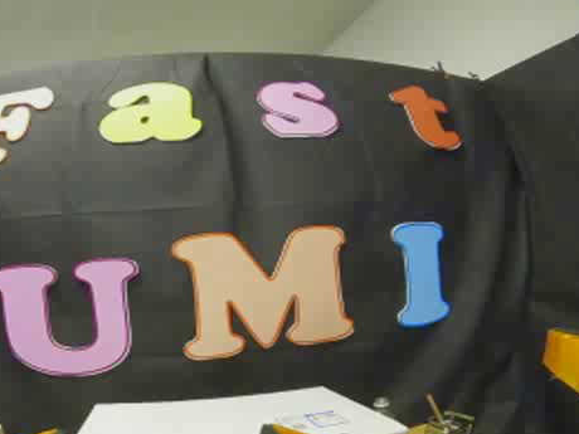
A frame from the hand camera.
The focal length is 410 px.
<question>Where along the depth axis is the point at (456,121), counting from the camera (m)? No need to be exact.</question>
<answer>0.85</answer>
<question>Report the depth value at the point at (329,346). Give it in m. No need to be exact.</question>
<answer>0.64</answer>
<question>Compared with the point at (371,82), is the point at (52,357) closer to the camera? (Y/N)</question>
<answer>Y.</answer>
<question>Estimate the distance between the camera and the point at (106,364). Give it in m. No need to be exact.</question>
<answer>0.53</answer>
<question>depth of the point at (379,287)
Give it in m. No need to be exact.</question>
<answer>0.69</answer>
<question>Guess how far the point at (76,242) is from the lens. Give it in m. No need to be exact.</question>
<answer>0.57</answer>
